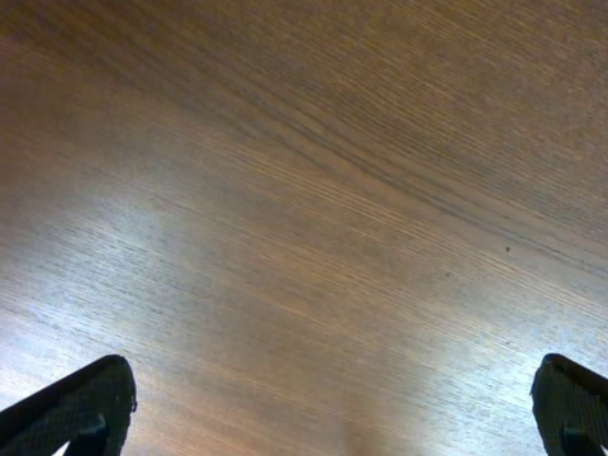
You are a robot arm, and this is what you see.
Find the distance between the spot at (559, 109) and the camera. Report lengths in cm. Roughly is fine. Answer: The spot at (559, 109) sits about 21 cm away.
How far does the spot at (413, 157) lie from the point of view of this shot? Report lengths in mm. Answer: I'd say 228 mm.
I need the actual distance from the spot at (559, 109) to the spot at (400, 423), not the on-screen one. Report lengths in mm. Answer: 241 mm
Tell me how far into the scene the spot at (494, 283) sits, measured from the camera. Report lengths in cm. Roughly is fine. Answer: Roughly 25 cm from the viewpoint.
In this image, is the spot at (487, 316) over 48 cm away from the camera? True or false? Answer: False.
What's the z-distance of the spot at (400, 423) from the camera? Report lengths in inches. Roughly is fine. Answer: The depth is 12 in.
